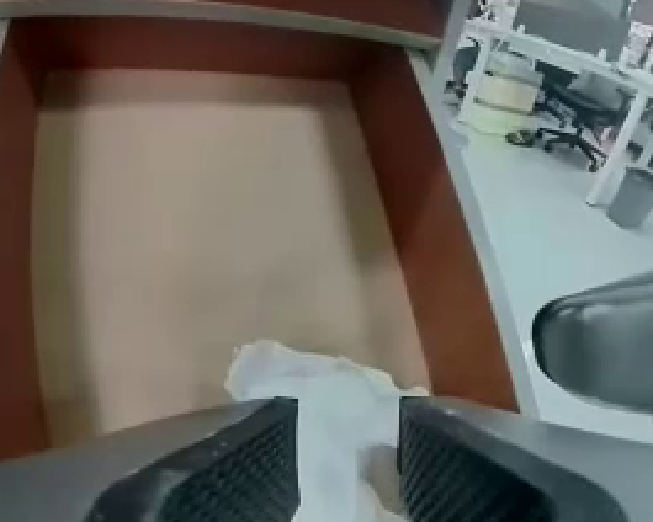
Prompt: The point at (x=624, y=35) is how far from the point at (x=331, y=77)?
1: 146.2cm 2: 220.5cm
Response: 2

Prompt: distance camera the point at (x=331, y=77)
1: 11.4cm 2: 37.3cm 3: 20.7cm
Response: 3

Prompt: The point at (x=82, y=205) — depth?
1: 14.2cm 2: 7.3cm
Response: 1

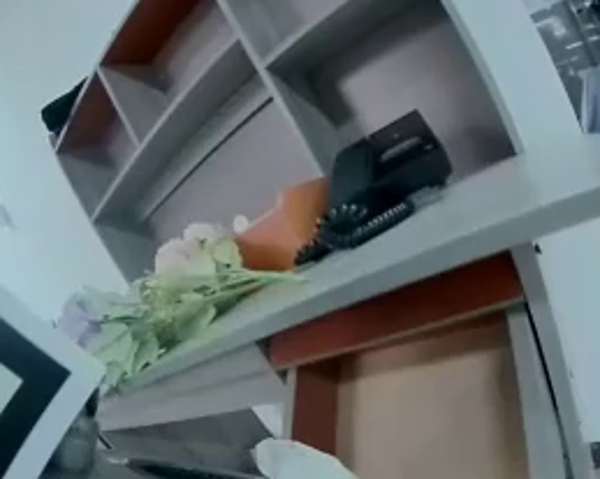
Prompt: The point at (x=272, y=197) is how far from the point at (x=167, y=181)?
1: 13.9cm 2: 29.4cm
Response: 2

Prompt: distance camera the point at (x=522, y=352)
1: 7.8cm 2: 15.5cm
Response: 2

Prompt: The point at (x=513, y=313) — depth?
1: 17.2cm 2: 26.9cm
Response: 1

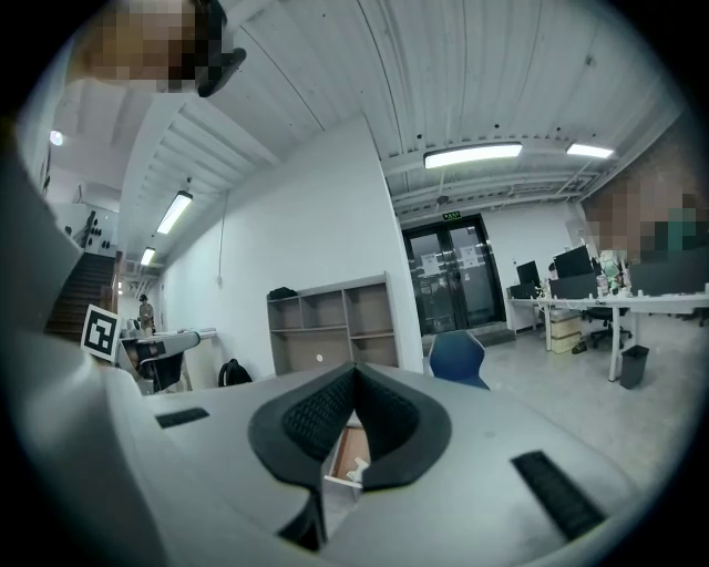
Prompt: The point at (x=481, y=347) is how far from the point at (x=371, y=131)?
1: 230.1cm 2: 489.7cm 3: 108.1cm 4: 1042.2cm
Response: 1

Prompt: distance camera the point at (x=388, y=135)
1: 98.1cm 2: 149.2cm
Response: 2

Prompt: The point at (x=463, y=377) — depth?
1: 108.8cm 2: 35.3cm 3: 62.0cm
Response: 1

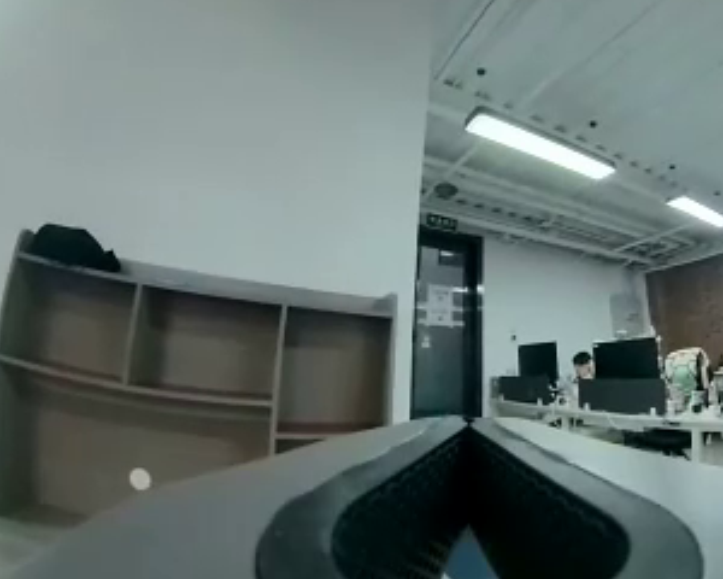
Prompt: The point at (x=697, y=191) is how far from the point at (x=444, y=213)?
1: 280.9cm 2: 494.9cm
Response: 1

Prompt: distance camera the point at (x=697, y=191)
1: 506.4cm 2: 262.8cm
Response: 2

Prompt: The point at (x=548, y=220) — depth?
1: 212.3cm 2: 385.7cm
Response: 2

